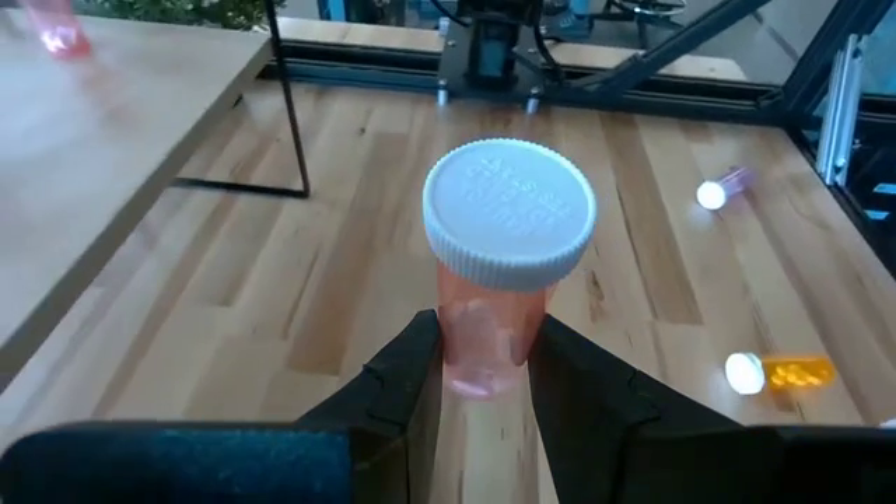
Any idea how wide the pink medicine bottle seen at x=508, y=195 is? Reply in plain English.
It's about 24 mm across.

